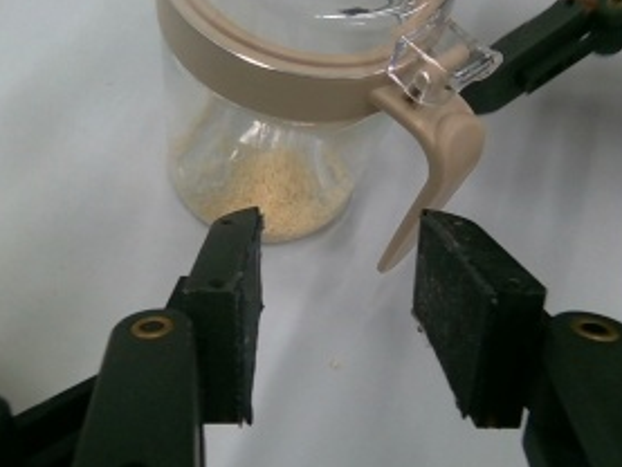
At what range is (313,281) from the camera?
0.638ft

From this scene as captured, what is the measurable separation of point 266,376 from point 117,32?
173mm

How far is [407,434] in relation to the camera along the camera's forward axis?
17.7 centimetres

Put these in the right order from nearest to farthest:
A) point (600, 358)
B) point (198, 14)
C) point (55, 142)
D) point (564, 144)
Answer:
point (600, 358), point (198, 14), point (55, 142), point (564, 144)

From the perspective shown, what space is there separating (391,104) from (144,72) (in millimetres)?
143

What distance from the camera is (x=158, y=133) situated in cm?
20.8

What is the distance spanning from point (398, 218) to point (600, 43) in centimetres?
9.7

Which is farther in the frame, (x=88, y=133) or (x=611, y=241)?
(x=611, y=241)

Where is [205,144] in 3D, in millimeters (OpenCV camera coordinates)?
(-34, -28, 156)

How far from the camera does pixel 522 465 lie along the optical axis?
18.1 centimetres

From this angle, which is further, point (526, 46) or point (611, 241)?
point (611, 241)

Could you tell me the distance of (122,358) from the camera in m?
0.064

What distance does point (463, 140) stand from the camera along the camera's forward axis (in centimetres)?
12.4

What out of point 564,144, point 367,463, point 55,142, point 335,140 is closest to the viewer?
point 335,140

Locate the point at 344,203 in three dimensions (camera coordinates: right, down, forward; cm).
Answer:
(1.4, -1.2, 20.1)

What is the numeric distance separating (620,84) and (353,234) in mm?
203

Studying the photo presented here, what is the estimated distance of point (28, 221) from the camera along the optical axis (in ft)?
0.586

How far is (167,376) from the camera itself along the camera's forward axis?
60 mm

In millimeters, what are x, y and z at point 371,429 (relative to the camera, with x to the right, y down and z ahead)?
(22, 71, 174)

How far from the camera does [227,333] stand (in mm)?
74

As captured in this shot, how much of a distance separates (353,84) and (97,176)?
4.80 inches

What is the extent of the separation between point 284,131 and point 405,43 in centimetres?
3.9

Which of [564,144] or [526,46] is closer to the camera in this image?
[526,46]
